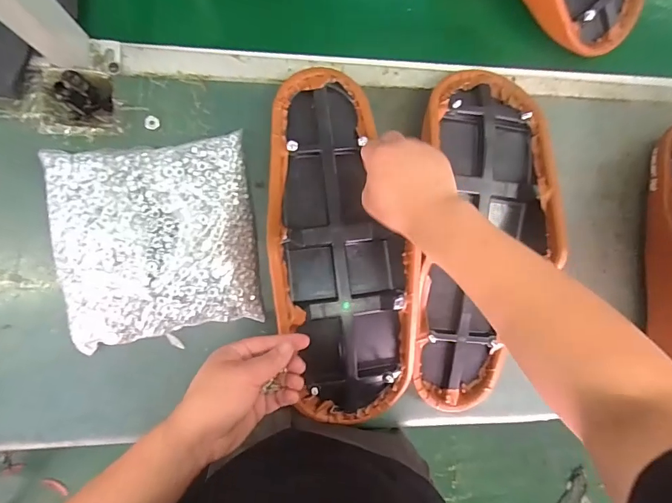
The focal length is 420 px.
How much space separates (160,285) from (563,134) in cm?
62.3

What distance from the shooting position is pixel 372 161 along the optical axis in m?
0.42

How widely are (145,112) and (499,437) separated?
59.10 inches

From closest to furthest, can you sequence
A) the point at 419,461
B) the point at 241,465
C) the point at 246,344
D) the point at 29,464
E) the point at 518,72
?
the point at 246,344
the point at 241,465
the point at 419,461
the point at 518,72
the point at 29,464

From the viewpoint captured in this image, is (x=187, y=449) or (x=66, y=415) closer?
(x=187, y=449)

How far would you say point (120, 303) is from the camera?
0.51 meters

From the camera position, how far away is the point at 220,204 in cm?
52.8

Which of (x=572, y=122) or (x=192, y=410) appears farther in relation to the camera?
(x=572, y=122)

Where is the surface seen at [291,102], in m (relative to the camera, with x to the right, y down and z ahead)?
(-0.058, -0.193, 0.539)

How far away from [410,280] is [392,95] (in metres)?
0.28

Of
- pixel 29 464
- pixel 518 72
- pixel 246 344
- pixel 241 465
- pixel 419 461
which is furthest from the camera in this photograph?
pixel 29 464

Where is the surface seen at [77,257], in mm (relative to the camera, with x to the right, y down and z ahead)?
(-311, 8, 500)

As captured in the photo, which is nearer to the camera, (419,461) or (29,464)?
(419,461)

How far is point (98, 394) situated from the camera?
1.879 ft

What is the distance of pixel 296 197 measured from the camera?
536mm

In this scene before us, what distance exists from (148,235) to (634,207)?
0.72 m

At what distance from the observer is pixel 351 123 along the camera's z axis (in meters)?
0.55

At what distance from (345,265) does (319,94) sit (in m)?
0.23

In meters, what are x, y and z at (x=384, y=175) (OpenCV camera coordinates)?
(0.049, -0.076, 0.417)

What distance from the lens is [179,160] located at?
1.723 feet

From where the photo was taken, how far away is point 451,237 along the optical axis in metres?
0.36

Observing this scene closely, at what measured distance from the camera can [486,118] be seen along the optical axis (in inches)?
21.92

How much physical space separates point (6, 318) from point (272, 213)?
0.38m
